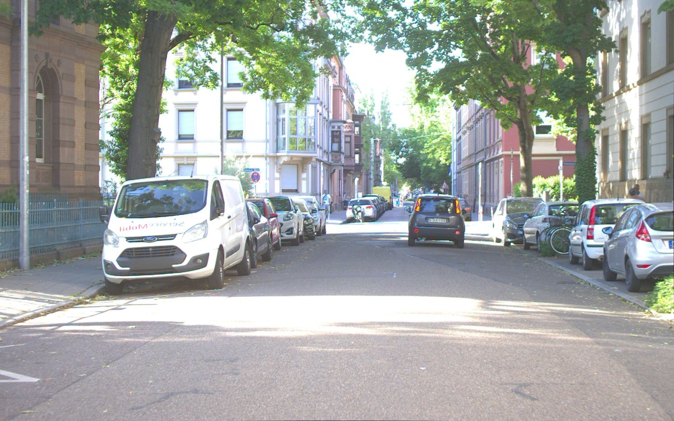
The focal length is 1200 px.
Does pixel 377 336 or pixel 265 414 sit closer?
pixel 265 414

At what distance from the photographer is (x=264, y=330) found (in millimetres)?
13466

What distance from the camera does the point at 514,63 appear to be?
41.8 meters

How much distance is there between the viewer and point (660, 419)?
8.35 m

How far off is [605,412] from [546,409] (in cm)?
42

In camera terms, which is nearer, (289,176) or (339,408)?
(339,408)

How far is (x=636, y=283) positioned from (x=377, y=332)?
977 cm

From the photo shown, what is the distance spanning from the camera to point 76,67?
131 feet

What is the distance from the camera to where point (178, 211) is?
20.0m

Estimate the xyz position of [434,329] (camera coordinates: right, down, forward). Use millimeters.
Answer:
(1103, 1364, 13362)

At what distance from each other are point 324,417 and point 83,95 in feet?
112

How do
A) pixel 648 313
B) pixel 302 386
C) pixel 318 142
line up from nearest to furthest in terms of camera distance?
pixel 302 386, pixel 648 313, pixel 318 142

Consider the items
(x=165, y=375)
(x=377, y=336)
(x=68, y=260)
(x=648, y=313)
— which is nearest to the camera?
(x=165, y=375)

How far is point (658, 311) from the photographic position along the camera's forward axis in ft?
54.7

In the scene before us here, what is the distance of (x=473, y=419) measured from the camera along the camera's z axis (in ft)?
27.0

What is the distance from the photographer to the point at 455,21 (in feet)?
140

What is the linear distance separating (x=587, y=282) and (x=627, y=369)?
12124mm

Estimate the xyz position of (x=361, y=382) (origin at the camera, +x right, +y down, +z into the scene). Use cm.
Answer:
(21, 140, 961)

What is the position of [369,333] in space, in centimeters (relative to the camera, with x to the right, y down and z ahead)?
(38, 137, 1305)

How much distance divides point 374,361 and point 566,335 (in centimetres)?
319

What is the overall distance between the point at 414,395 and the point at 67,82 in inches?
1286

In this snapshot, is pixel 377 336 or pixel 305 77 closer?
pixel 377 336

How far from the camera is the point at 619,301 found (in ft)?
60.0
